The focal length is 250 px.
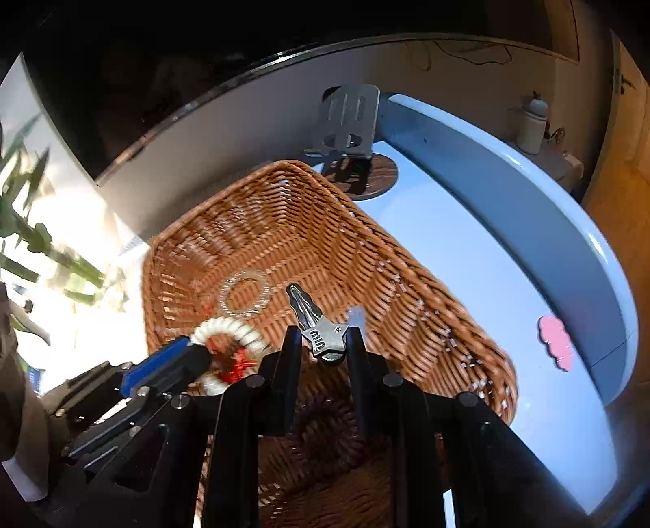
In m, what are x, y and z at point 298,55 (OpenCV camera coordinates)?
(-0.025, -0.210, 0.176)

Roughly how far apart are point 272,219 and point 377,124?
22.0 centimetres

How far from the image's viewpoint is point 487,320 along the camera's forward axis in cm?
16.3

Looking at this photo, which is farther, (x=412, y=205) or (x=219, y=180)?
(x=219, y=180)

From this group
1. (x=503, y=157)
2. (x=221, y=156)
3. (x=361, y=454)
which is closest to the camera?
(x=361, y=454)

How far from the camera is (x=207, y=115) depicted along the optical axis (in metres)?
0.270

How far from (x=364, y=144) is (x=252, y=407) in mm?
238

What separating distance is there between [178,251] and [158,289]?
56mm

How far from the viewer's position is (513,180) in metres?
0.148

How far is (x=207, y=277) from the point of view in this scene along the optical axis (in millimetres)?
250

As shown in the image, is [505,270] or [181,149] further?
[181,149]

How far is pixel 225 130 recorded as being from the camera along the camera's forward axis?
0.971 feet

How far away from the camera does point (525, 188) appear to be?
0.452 ft

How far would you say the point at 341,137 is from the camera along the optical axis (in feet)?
0.775

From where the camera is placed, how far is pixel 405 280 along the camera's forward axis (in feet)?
0.464

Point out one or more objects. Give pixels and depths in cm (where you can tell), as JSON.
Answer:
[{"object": "plant", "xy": [33, 235]}, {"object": "dark maroon spiral tie", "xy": [325, 439]}, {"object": "brown wicker basket", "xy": [406, 284], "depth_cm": 14.2}, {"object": "white tie", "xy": [228, 326]}, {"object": "clear spiral hair tie", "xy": [243, 294]}, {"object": "silver star-shaped hair clip", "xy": [325, 338], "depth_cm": 12.2}]

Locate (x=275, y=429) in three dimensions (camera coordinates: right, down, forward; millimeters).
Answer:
(-15, 48, 64)

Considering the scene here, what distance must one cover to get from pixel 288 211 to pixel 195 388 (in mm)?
196
